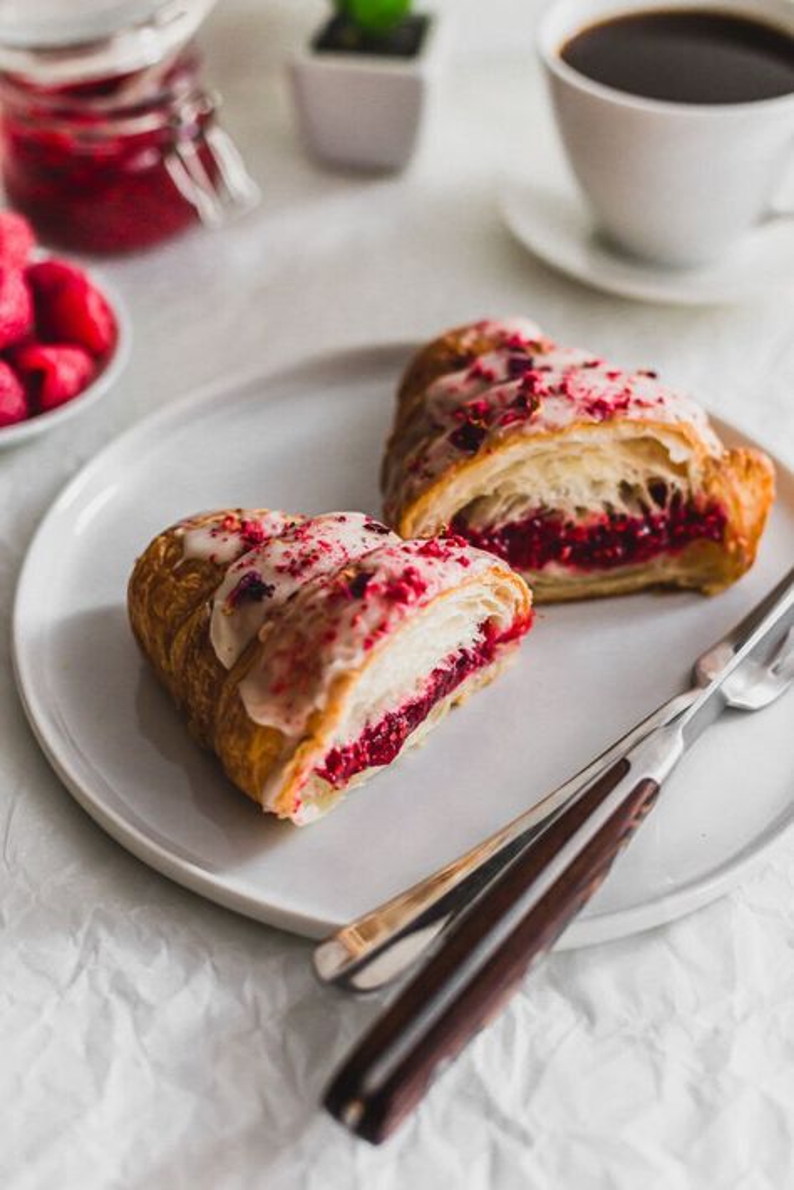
> Do you know how wide the small white planter is? No need to be exact.
That'd be about 5 centimetres.
> Width of the croissant half at (317, 643) please. No need to be exact.
Approximately 8 centimetres.
> The croissant half at (317, 643) and the wooden knife handle at (491, 983): distance? No need to be exact.
It's about 9 centimetres.
